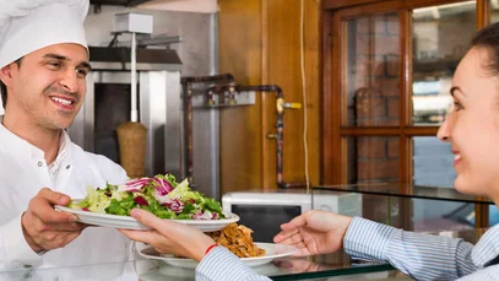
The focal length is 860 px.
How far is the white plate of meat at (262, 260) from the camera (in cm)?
136.7
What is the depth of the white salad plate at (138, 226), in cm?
135.6
